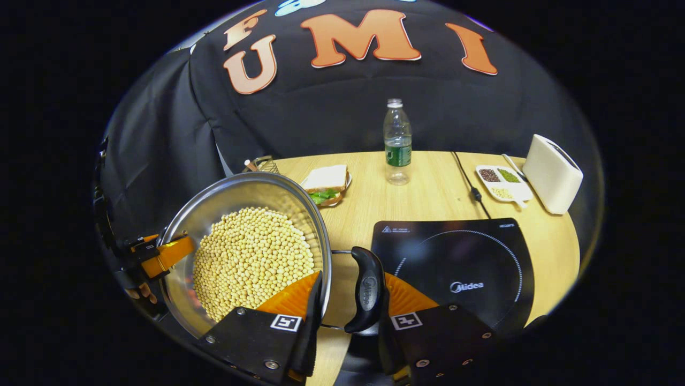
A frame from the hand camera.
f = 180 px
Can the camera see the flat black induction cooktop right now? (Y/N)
Y.
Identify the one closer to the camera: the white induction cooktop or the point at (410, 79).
I can't tell, because I don't see any white induction cooktop.
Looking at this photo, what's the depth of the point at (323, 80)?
47.0 centimeters.
